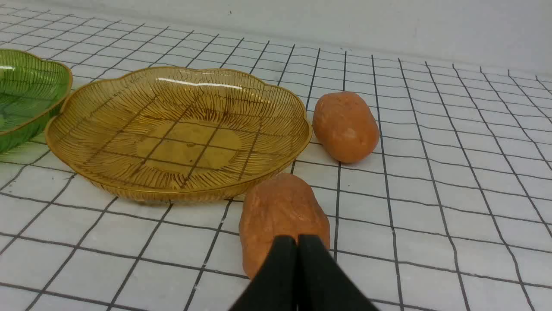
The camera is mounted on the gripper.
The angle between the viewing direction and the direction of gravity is 57°.
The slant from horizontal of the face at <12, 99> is 9°.
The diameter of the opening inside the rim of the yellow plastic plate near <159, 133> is 23.5 centimeters.
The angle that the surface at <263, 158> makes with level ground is 8°.
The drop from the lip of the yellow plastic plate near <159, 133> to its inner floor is 3.5 centimeters.
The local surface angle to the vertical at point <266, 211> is 50°.
